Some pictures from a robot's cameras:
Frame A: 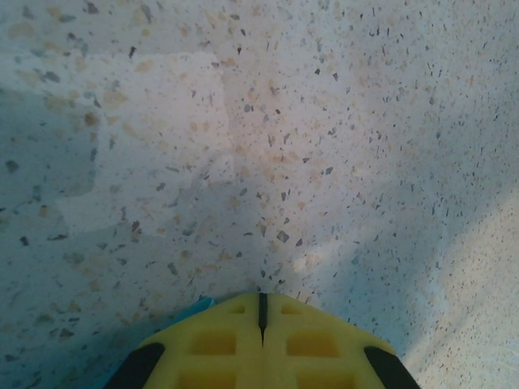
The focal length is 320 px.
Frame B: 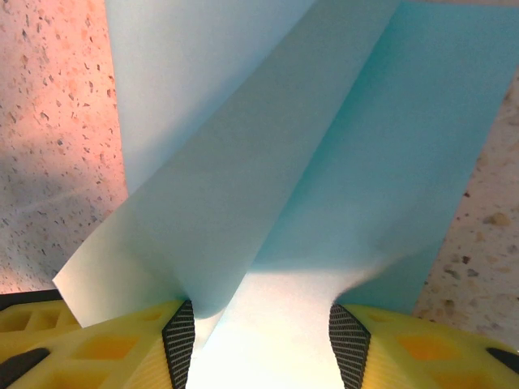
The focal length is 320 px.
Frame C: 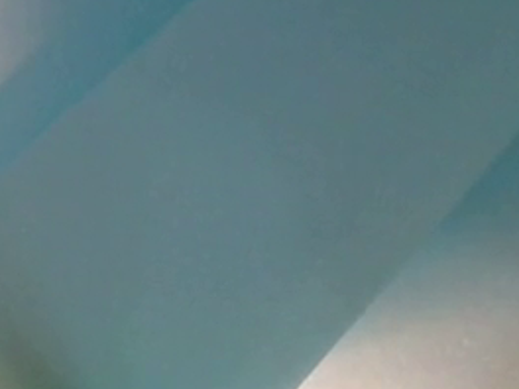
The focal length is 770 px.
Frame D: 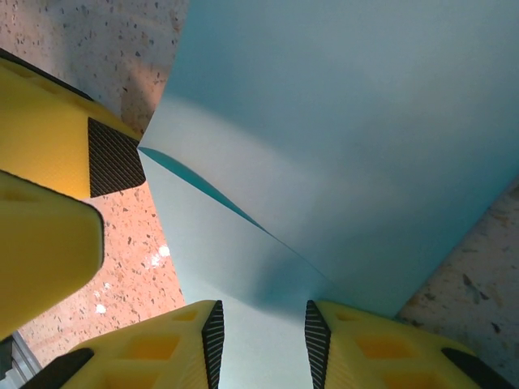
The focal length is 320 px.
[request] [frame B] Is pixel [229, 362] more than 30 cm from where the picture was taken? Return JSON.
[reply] {"value": false}
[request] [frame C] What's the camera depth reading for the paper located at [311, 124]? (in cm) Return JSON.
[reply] {"value_cm": 6.8}
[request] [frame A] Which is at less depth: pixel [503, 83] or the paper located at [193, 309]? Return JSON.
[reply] {"value": "paper located at [193, 309]"}
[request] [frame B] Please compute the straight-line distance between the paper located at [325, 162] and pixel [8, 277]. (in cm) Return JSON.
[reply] {"value_cm": 21.5}
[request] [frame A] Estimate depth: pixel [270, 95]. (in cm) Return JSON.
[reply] {"value_cm": 9.0}
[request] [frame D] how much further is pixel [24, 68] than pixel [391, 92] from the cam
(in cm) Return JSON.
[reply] {"value_cm": 4.1}
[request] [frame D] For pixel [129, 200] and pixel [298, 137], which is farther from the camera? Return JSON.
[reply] {"value": "pixel [129, 200]"}
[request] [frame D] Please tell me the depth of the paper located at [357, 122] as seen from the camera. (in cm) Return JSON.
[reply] {"value_cm": 7.5}
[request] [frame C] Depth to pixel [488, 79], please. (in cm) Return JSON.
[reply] {"value_cm": 6.0}
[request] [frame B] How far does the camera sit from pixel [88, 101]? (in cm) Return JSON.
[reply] {"value_cm": 10.4}
